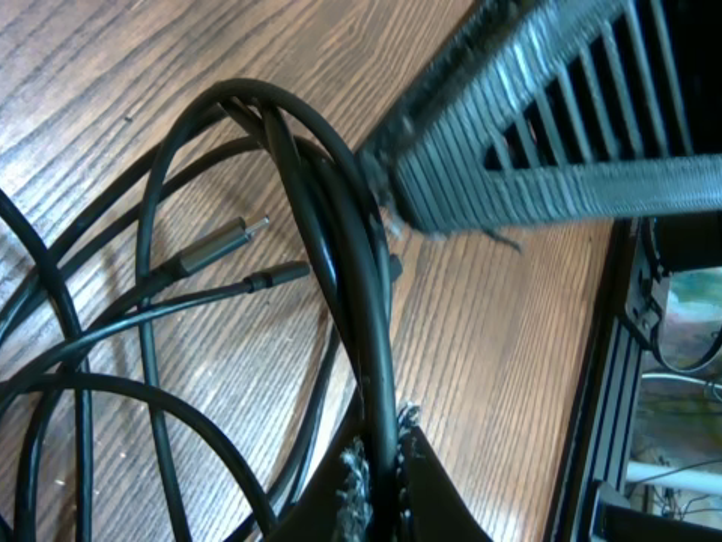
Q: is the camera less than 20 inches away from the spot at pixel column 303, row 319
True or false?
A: true
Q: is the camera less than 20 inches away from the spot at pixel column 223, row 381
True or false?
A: true
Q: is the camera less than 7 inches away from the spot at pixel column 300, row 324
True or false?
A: false
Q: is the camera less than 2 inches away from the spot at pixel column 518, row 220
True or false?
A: false
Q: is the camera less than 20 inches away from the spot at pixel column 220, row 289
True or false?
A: true
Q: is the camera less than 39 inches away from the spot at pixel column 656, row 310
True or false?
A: true
